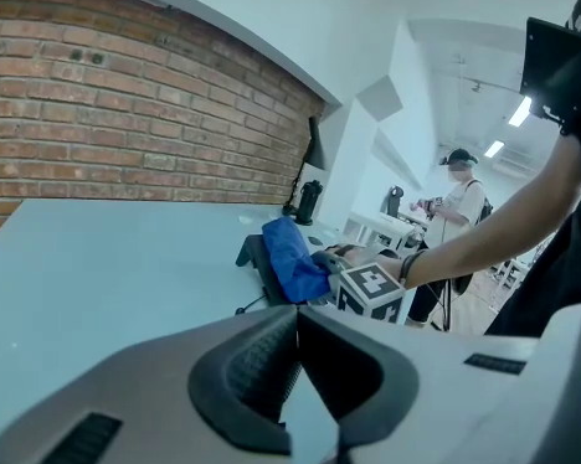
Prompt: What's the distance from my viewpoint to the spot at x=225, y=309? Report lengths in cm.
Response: 31.4

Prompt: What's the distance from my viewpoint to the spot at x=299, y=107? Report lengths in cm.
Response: 85.4

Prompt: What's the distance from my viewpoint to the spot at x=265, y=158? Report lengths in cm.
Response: 87.2

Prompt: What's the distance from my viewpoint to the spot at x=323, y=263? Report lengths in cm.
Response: 31.8

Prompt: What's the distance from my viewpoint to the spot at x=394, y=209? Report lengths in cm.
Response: 303.7

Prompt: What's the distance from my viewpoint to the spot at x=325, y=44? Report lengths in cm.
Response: 58.0

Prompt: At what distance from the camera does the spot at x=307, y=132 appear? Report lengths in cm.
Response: 97.6

